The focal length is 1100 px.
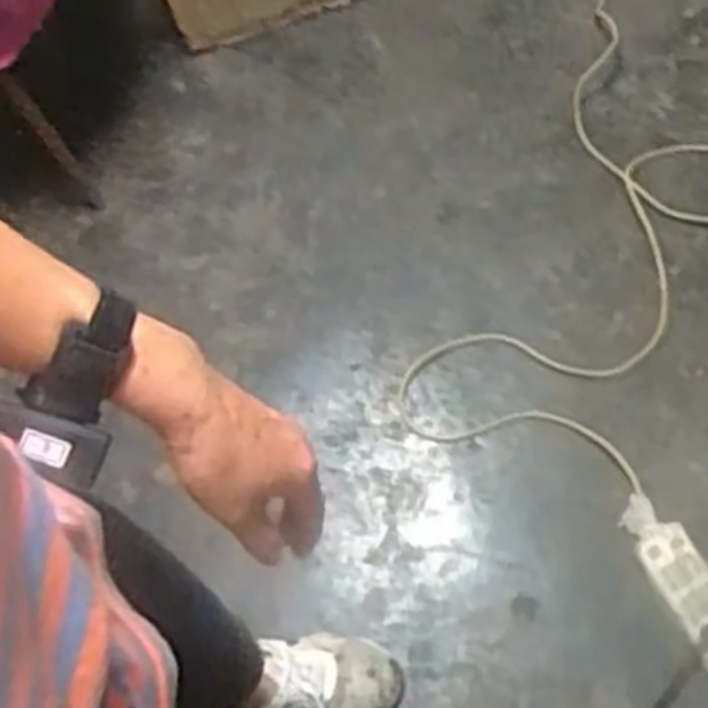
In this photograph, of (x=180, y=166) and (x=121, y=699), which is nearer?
(x=121, y=699)

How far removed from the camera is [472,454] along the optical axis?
1541 millimetres

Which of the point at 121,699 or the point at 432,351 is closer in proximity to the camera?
the point at 121,699

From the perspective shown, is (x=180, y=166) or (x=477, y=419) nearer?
(x=477, y=419)

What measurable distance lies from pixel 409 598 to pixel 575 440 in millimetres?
302

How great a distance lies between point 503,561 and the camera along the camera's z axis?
1.48m

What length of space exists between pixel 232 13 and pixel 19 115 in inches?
15.29

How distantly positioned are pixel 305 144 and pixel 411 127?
174 millimetres

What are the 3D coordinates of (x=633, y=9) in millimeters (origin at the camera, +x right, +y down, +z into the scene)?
(466, -572, 1753)

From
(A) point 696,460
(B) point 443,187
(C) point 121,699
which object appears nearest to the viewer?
(C) point 121,699

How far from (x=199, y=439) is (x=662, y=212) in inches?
45.68

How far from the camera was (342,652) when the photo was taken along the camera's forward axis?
4.688 feet

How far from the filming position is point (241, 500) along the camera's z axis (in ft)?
2.10

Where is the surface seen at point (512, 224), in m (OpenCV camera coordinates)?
(0.237, -0.194, 1.621)

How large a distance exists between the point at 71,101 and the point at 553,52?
0.75m

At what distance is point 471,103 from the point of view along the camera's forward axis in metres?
1.67

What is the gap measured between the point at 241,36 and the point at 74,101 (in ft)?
1.09

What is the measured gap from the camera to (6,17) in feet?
4.36

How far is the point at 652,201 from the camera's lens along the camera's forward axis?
160.3 centimetres

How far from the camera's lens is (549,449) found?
152.0 centimetres

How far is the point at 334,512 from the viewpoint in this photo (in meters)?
1.53

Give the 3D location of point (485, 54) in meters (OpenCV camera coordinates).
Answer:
(0.218, -0.499, 1.780)

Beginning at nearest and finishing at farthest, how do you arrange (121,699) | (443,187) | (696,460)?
1. (121,699)
2. (696,460)
3. (443,187)
